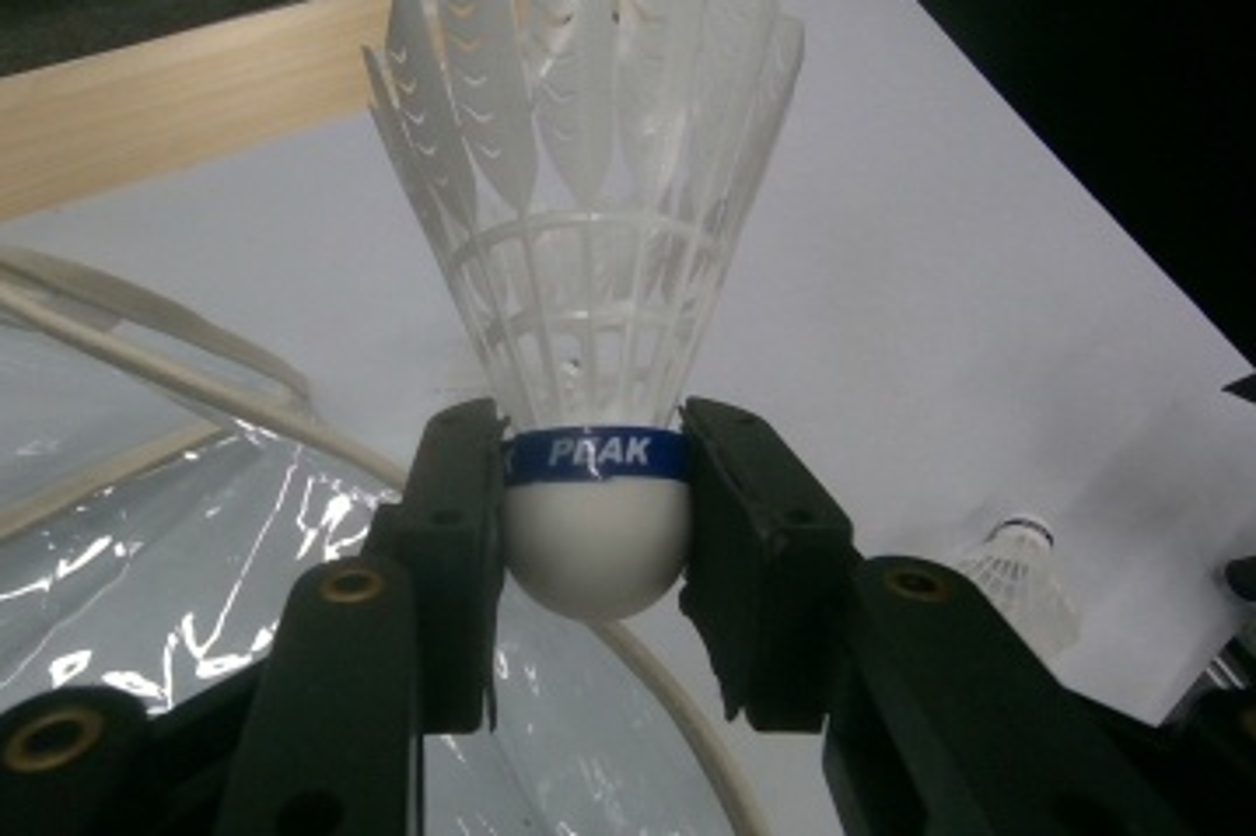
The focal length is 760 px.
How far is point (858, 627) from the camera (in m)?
0.068
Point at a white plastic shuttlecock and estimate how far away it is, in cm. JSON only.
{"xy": [1009, 564], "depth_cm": 39.8}
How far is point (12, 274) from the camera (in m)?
0.164
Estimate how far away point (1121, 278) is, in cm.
50.7
